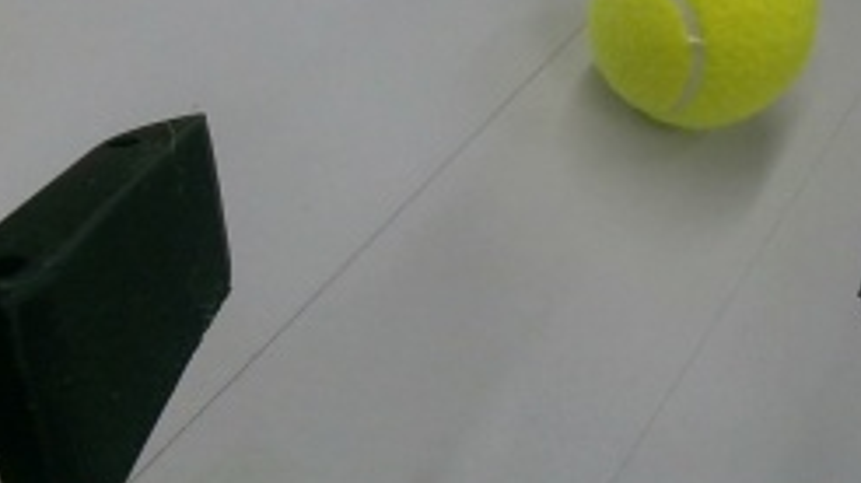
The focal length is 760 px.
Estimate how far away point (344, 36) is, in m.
0.252
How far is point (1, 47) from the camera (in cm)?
23.3
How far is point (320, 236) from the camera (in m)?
0.214
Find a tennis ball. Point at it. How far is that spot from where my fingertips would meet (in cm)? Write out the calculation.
Where the fingertips would meet: pixel (534, 187), depth ≈ 10.8 cm
Tennis ball: pixel (705, 8), depth ≈ 20.0 cm
Ahead = object depth - fingertip depth = 20.0 - 10.8 = 9.2 cm
Right of the fingertips ≈ 4.9 cm
Down from the fingertips ≈ -5.1 cm
Total distance = √(ahead² + right² + down²) = √(9.2² + 4.9² + (-5.1)²) = 11.6 cm
